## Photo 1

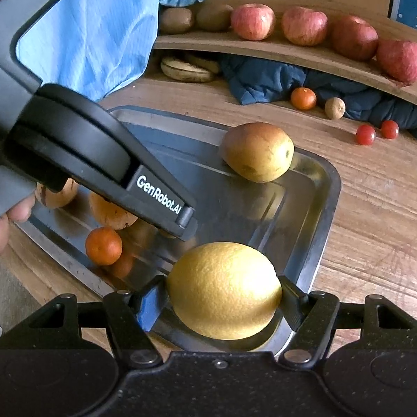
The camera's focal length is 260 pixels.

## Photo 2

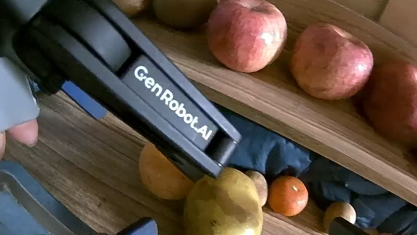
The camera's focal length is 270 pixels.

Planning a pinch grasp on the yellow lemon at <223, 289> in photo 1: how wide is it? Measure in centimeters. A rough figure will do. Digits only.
5
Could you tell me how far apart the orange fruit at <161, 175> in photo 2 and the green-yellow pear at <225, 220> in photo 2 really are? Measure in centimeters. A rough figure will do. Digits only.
6
